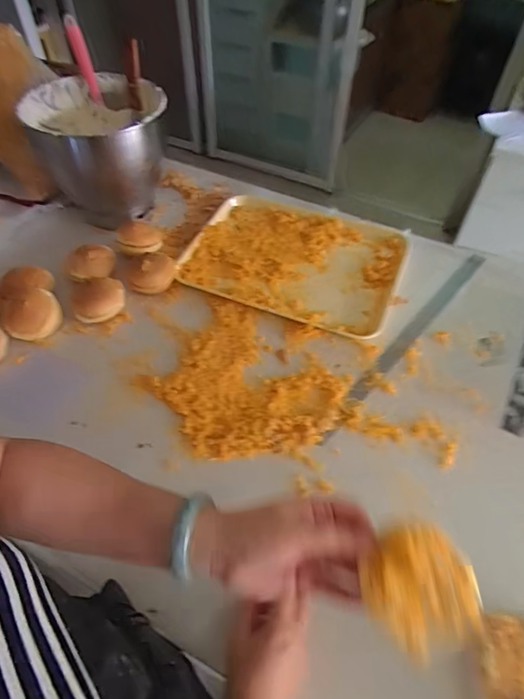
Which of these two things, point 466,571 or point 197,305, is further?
point 197,305

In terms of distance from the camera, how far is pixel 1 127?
926 mm

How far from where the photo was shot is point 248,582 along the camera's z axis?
360 millimetres

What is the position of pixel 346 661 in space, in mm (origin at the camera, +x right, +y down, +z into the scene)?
(89, 328, 488)

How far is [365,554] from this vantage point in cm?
34.2

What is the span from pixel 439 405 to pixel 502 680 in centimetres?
33.9

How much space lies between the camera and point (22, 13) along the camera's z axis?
1.620 metres

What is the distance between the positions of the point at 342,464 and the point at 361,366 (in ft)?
0.549

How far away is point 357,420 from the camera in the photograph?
2.192ft

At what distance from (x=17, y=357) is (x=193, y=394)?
11.05 inches

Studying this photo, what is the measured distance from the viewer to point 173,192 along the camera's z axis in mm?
1002

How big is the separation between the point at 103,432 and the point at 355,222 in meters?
0.629

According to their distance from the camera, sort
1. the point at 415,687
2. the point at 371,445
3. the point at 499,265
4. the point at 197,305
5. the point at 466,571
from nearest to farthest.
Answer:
1. the point at 466,571
2. the point at 415,687
3. the point at 371,445
4. the point at 197,305
5. the point at 499,265

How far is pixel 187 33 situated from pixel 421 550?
8.692 feet

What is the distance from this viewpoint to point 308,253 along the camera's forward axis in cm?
89.4

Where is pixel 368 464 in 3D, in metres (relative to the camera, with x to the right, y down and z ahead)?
(0.148, 0.159, 0.643)

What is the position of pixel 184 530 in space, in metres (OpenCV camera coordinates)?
(-0.060, 0.140, 0.360)

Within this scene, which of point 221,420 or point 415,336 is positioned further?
point 415,336

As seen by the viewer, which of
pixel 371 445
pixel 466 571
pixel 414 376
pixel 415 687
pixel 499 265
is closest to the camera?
pixel 466 571

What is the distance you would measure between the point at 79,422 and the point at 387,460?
43.8 centimetres

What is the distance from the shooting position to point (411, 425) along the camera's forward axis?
0.668 metres

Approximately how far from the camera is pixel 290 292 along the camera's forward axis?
2.704 feet

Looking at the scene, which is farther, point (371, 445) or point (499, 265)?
point (499, 265)
